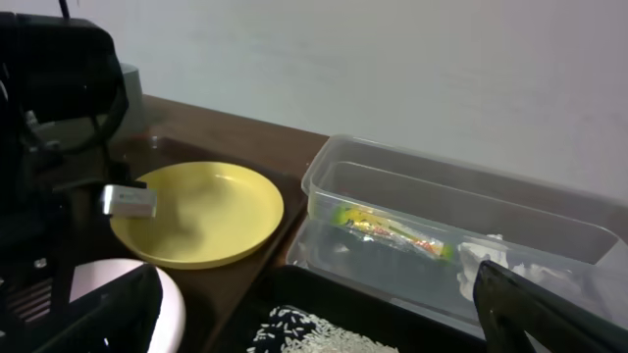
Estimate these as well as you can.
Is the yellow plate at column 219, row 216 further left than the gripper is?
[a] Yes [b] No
a
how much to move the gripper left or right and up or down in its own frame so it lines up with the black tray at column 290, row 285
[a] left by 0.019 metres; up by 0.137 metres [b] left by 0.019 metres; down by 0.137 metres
b
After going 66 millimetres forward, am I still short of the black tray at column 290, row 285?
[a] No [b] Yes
b
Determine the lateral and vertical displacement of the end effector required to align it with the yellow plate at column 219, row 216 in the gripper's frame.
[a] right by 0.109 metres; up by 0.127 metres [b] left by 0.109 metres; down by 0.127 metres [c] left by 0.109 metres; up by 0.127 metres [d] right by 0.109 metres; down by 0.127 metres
b
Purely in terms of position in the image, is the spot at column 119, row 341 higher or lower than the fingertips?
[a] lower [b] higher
a
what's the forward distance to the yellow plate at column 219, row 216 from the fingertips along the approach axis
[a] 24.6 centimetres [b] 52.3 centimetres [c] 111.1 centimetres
a
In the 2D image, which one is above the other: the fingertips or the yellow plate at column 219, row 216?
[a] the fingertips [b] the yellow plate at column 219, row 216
b
